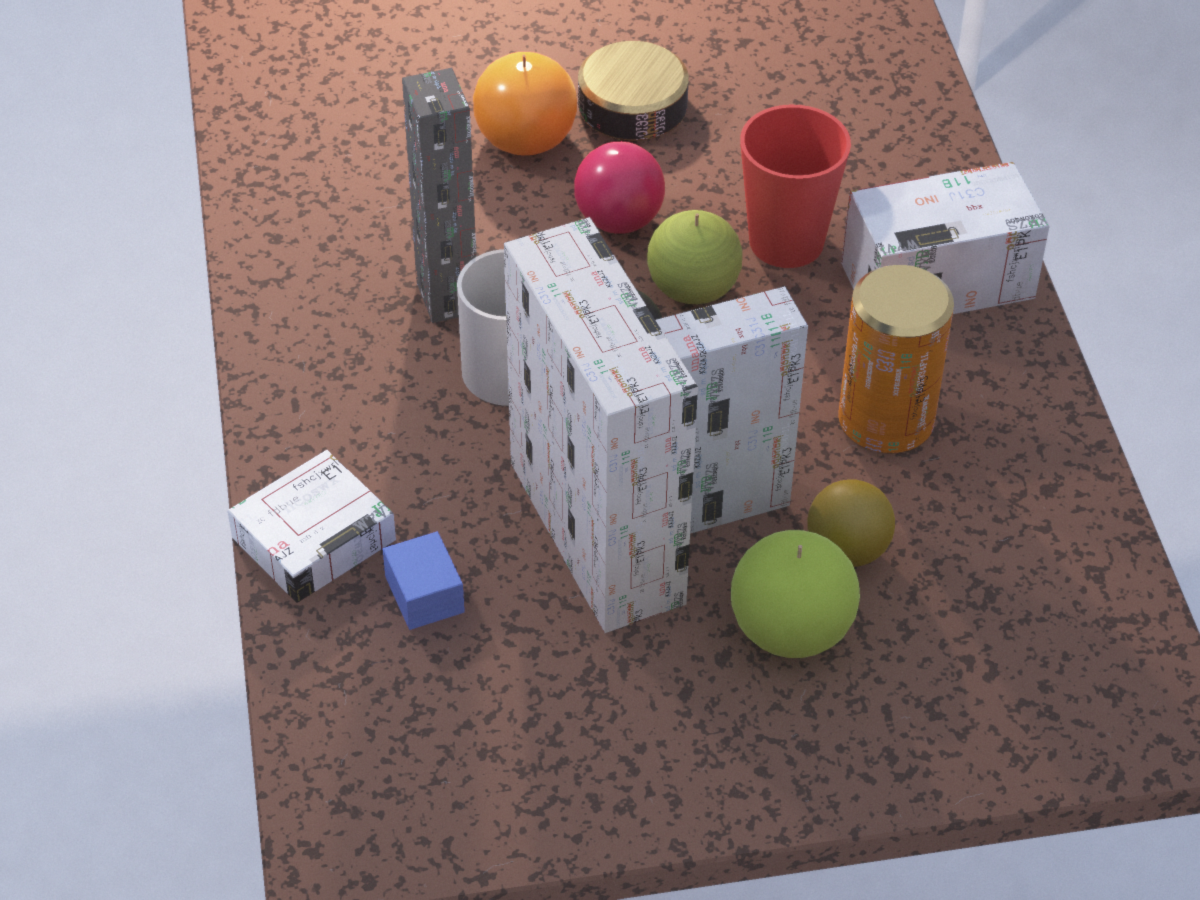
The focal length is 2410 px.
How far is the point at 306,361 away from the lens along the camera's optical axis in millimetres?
1695

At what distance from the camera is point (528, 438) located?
156.7 centimetres

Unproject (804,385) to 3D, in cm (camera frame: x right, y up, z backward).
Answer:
(14.3, 4.5, -168.3)

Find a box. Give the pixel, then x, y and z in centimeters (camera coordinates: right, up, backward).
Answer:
[742, 402], at (8.9, 3.0, -151.2)

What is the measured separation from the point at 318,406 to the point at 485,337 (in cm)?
13.4

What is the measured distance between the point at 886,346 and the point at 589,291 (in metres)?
0.224

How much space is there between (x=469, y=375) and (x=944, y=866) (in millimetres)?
922

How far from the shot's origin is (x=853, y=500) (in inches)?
60.62

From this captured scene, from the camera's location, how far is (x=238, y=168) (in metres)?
1.827

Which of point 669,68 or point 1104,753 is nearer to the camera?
point 1104,753

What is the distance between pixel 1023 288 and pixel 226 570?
113.2cm

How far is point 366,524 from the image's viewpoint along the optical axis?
1.560m

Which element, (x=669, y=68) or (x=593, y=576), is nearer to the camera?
(x=593, y=576)

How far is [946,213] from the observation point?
1692mm

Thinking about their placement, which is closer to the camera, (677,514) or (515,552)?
(677,514)

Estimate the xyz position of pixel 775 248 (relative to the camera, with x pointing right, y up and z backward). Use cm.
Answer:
(12.7, 14.6, -174.4)

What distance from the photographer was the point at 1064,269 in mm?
2892

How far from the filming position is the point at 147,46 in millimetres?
3156
